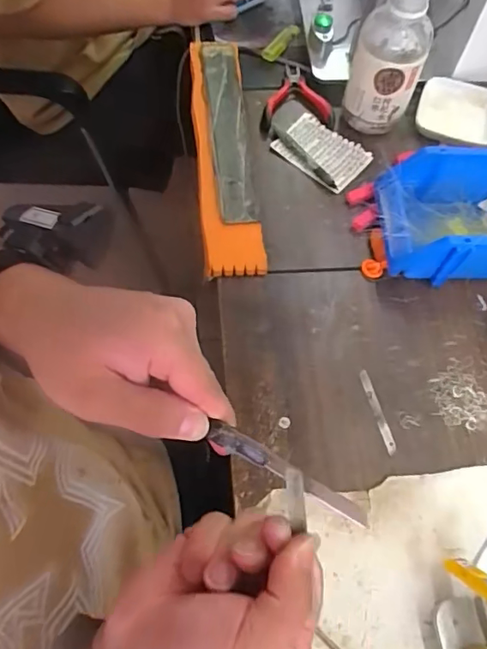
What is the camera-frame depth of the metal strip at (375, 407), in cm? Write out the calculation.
Opposite edges: (361, 370), (394, 454)
True span parallel to the image plane ≈ 8.4 cm
Span in the image = sqrt((394 - 361)^2 + (454 - 370)^2) = 90 px
Focal length ≈ 510 px
Distance = focal length * true span / span in the image = 510 * 8.4 / 90 = 47.6 cm
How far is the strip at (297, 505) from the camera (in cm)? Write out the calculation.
Opposite edges: (292, 467), (298, 534)
True span parallel to the image plane ≈ 3.3 cm
Span in the image = sqrt((298 - 292)^2 + (534 - 467)^2) = 67 px
Distance = focal length * true span / span in the image = 510 * 3.3 / 67 = 25.1 cm
